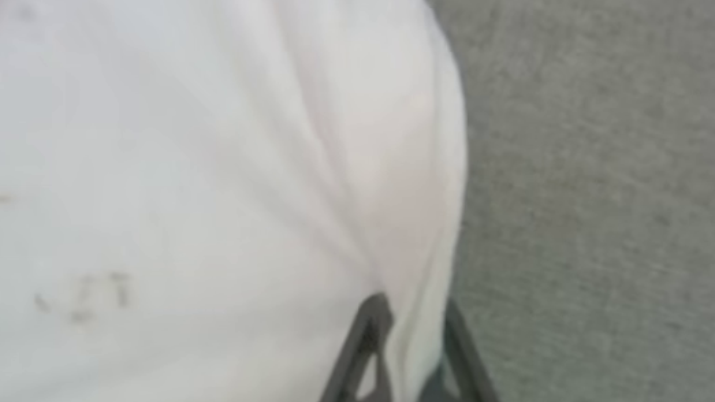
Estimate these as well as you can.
Estimate depth: the spot at pixel (505,157).
approx. 0.129 metres
What's the depth to the spot at pixel (710,62)?
approx. 0.140 metres
From the camera, how far is the spot at pixel (114,391)?
approx. 0.114 metres
The spot at pixel (663,354): more than 0.27 metres from the lens or not? Return a boolean.
false
What is the depth value of the spot at pixel (317,304)?
approx. 0.112 metres
